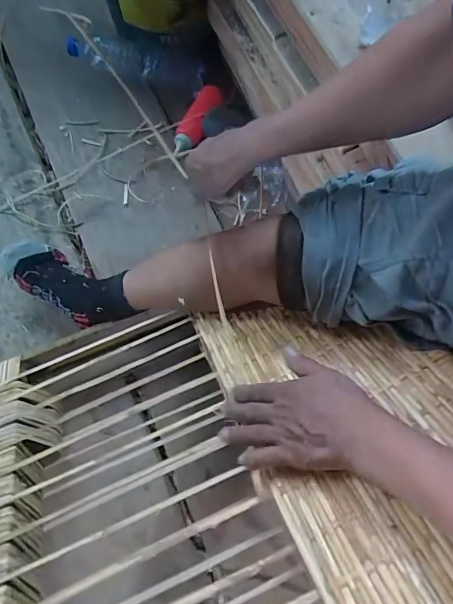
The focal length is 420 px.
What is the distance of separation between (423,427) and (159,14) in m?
0.820

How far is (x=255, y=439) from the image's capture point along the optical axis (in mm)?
415

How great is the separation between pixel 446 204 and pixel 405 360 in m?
0.164

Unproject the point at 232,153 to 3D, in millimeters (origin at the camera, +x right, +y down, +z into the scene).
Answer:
(6, -148, 413)

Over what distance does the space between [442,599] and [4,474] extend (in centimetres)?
47.9

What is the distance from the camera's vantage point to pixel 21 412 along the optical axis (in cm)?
59.6

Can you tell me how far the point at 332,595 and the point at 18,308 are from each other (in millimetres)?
688

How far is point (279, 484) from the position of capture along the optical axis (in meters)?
0.407

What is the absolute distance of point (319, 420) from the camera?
1.223 ft

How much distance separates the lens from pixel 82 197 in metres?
0.816

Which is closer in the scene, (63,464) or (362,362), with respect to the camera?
(362,362)

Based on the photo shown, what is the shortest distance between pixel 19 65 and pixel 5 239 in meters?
0.420

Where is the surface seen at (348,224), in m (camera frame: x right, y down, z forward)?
(0.124, -0.078, 0.422)

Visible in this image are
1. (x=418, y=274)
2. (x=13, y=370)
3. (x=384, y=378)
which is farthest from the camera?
(x=13, y=370)

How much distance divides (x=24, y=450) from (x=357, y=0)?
2.473 ft

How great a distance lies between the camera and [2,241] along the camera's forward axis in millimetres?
796

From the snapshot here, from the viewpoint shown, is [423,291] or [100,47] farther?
[100,47]

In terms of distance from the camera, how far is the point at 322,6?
54.8cm

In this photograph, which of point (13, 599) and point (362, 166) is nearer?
point (13, 599)

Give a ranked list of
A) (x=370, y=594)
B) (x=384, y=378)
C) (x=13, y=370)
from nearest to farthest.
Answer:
(x=370, y=594) < (x=384, y=378) < (x=13, y=370)

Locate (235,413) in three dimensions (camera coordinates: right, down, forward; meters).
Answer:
(0.010, 0.118, 0.437)

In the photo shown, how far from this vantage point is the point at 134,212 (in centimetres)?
80.8

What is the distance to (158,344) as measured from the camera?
0.629 metres
